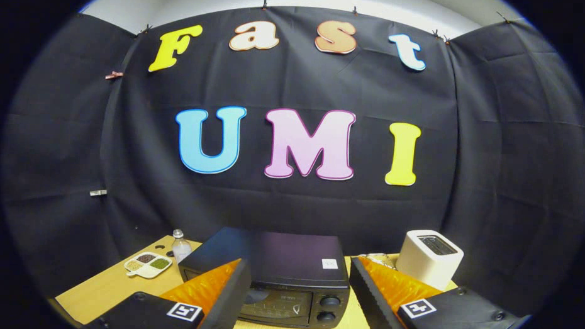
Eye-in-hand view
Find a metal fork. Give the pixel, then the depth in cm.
can't see any metal fork
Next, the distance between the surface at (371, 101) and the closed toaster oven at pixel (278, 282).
85.3 cm
